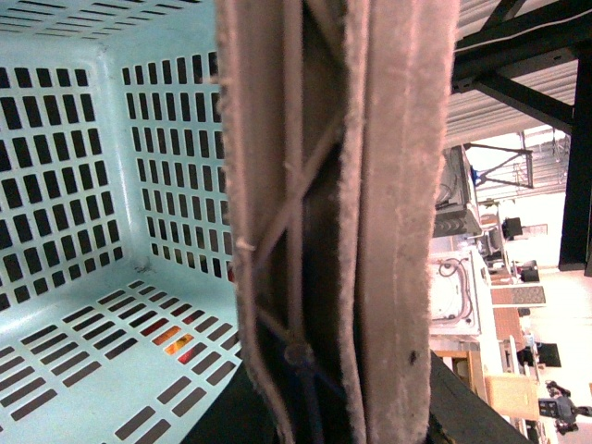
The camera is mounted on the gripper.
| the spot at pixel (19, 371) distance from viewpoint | 0.133 m |
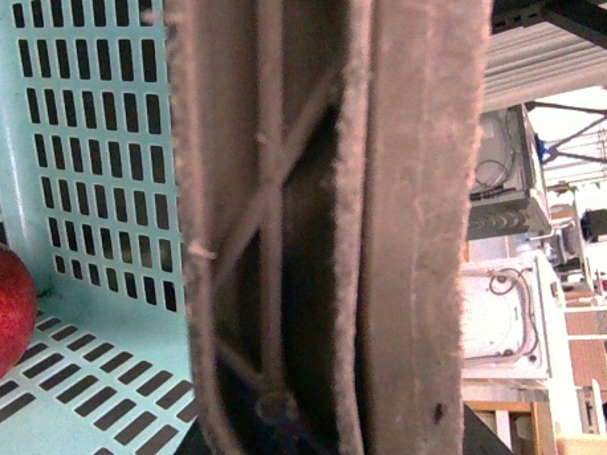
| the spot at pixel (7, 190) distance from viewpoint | 0.156 m |
